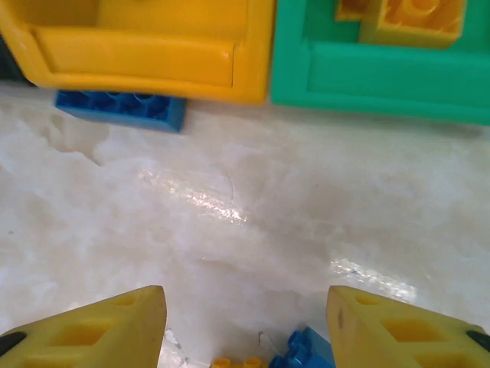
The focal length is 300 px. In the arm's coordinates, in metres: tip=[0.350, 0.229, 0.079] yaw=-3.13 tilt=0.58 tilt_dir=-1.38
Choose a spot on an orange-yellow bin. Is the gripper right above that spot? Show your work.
Orange-yellow bin: at (154, 62)
Where the gripper would land: (261, 268)
Error right in the image: about -0.045 m
Error up in the image: about 0.097 m
Image right, in the arm's axes = (cos(yaw), sin(yaw)) = (cos(-3.13), sin(-3.13)) = (-1.000, -0.012)
Image up, in the arm's axes = (-sin(yaw), cos(yaw)) = (0.012, -1.000)
Move = error right * image right + error up * image up = -0.045 * (-1.000, -0.012) + 0.097 * (0.012, -1.000) = (0.046, -0.096) m
New position = tip + move = (0.350, 0.229) + (0.046, -0.096) = (0.396, 0.133) m
Distance to move = sqrt(0.046^2 + (-0.096)^2) = 0.106 m
Lined up (within 0.02 m)? 0.106 >= 0.02, so no
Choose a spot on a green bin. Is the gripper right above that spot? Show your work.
Green bin: at (383, 73)
Where the gripper would land: (261, 268)
Error right in the image: about 0.054 m
Error up in the image: about 0.084 m
Image right, in the arm's axes = (cos(yaw), sin(yaw)) = (cos(-3.13), sin(-3.13)) = (-1.000, -0.012)
Image up, in the arm's axes = (-sin(yaw), cos(yaw)) = (0.012, -1.000)
Move = error right * image right + error up * image up = 0.054 * (-1.000, -0.012) + 0.084 * (0.012, -1.000) = (-0.053, -0.085) m
New position = tip + move = (0.350, 0.229) + (-0.053, -0.085) = (0.297, 0.144) m
Distance to move = sqrt((-0.053)^2 + (-0.085)^2) = 0.100 m
Lined up (within 0.02 m)? 0.100 >= 0.02, so no
